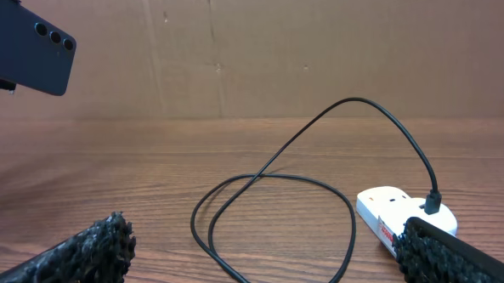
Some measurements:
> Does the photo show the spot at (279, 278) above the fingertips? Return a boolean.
False
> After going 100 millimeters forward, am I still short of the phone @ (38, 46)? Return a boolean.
True
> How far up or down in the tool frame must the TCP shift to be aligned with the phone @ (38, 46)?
Up by 30 millimeters
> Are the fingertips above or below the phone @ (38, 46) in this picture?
Below
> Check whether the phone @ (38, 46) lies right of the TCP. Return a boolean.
False
